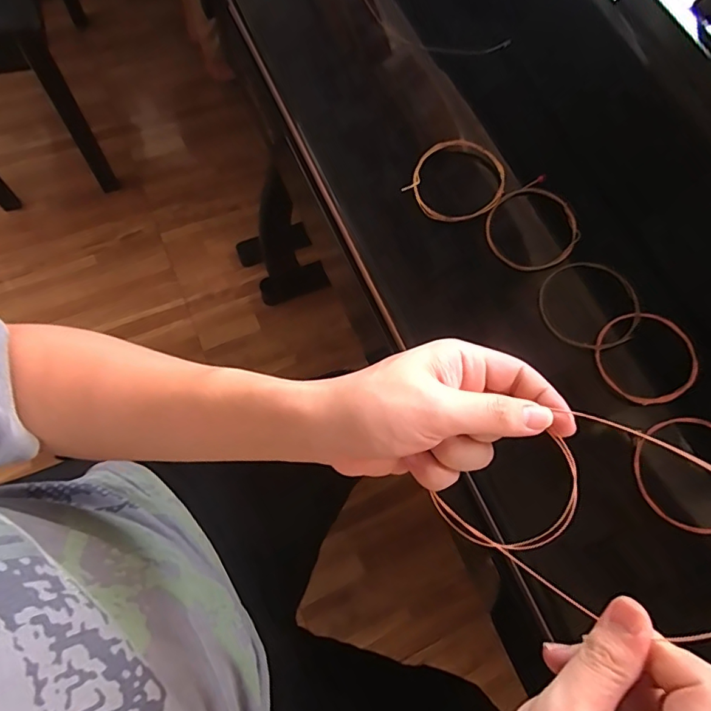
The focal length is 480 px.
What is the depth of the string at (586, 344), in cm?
35.5
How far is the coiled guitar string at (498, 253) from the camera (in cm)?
37.5
